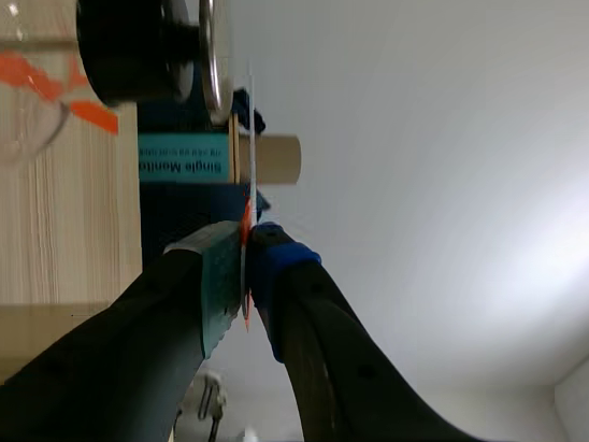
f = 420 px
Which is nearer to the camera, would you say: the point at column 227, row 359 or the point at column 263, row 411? Of the point at column 227, row 359 and the point at column 263, row 411, the shallower in depth is the point at column 227, row 359.
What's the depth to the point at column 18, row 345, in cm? Measured from the camera, the point at column 18, row 345 is 16 cm away.
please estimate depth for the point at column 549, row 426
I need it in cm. Relative to the camera, the point at column 549, row 426 sits at a depth of 220 cm.
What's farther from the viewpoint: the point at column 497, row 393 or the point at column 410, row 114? Checking the point at column 497, row 393 against the point at column 410, row 114, the farther from the camera turns out to be the point at column 497, row 393.
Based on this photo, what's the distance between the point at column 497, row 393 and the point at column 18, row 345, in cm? From the point at column 497, row 393 to the point at column 18, row 345 it is 264 cm.
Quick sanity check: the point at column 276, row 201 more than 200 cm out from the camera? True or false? false
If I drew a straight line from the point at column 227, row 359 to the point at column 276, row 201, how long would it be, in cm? As the crow flies, the point at column 227, row 359 to the point at column 276, row 201 is 105 cm.
